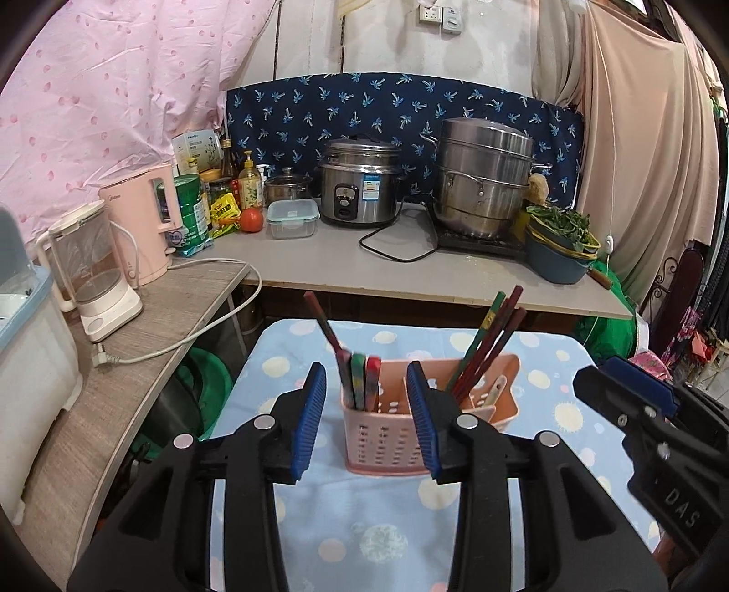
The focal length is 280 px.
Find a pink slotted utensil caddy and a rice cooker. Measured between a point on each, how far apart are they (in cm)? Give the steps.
Pink slotted utensil caddy: at (387, 444), depth ≈ 24.7 cm
Rice cooker: at (360, 187), depth ≈ 74.4 cm
Offset across the image ≈ 44.9 cm
Depth offset = 74.4 − 24.7 = 49.7 cm
Distance = √(offset across the image² + depth offset²) = √(44.9² + 49.7²) = 67.0 cm
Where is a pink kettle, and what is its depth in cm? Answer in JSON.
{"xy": [141, 228], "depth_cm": 44.2}
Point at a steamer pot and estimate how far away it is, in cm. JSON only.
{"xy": [483, 178], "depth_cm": 61.4}
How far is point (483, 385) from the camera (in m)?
0.296
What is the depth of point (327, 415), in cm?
36.3
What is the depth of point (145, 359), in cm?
32.2
